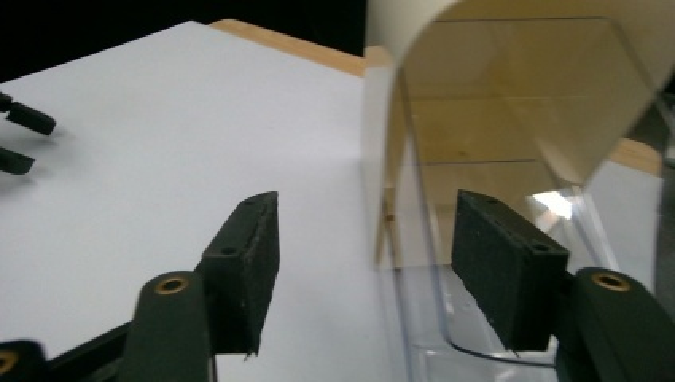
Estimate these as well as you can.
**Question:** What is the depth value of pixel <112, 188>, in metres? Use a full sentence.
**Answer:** The distance between the lens and pixel <112, 188> is 0.348 metres.

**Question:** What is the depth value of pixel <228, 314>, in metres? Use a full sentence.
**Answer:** The distance between the lens and pixel <228, 314> is 0.071 metres.

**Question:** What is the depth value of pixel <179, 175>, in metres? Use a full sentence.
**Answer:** The distance between the lens and pixel <179, 175> is 0.363 metres.

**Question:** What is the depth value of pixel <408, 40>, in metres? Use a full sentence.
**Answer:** The distance between the lens and pixel <408, 40> is 0.149 metres.

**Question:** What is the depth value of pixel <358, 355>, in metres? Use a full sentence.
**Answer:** The distance between the lens and pixel <358, 355> is 0.240 metres.

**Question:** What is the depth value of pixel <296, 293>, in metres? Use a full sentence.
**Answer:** The distance between the lens and pixel <296, 293> is 0.272 metres.

